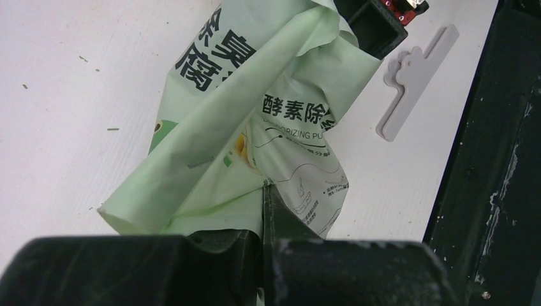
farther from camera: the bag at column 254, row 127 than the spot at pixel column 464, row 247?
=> no
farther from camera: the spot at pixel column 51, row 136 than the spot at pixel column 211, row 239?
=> yes
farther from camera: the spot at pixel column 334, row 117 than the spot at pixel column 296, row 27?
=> yes
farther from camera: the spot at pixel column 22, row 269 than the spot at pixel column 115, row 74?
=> no
